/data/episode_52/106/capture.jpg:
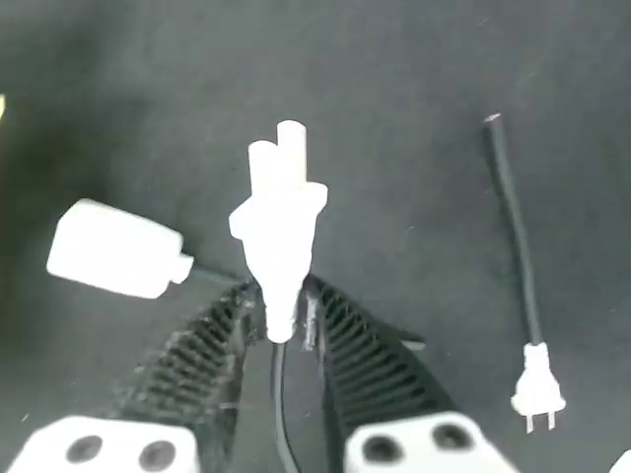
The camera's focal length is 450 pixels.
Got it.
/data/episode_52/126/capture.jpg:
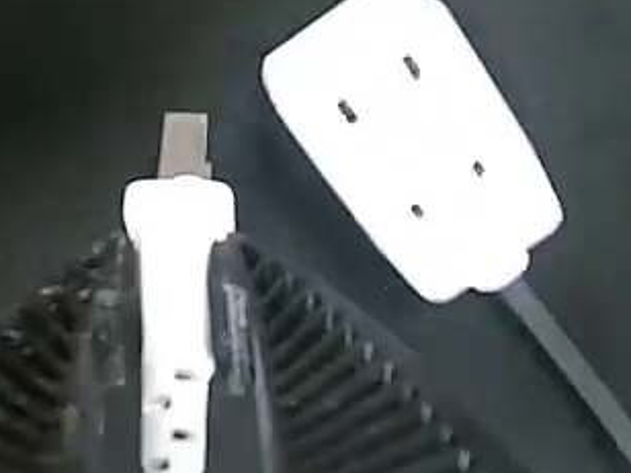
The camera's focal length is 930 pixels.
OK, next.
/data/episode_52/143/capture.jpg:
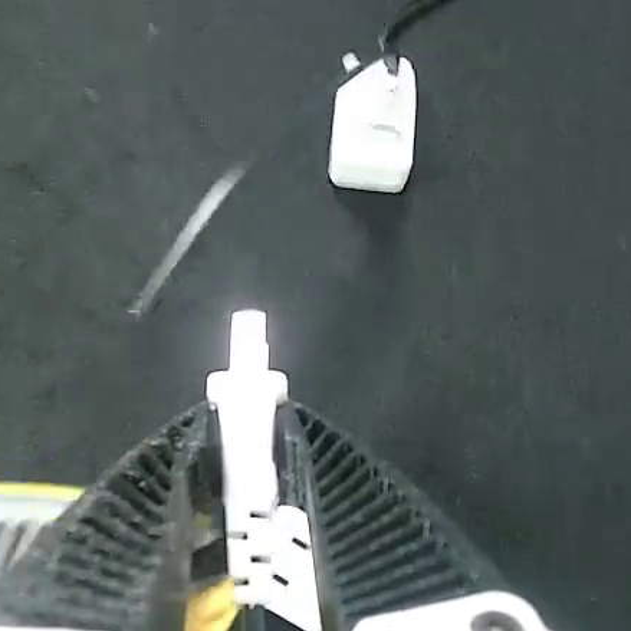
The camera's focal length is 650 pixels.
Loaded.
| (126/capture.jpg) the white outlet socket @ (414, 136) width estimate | 0.03 metres |
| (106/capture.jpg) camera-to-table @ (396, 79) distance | 0.19 metres |
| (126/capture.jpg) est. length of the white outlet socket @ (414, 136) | 0.05 metres |
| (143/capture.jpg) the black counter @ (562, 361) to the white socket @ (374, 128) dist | 0.11 metres |
